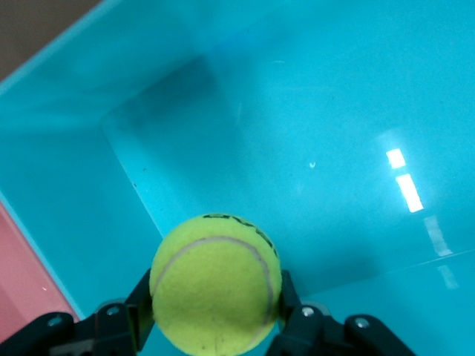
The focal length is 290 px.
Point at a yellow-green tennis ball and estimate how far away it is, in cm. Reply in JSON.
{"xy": [217, 278], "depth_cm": 12.3}
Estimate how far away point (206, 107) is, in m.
0.230
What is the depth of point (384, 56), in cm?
19.3
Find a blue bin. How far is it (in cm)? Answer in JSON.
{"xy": [315, 120], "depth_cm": 21.5}
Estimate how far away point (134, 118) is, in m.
0.246
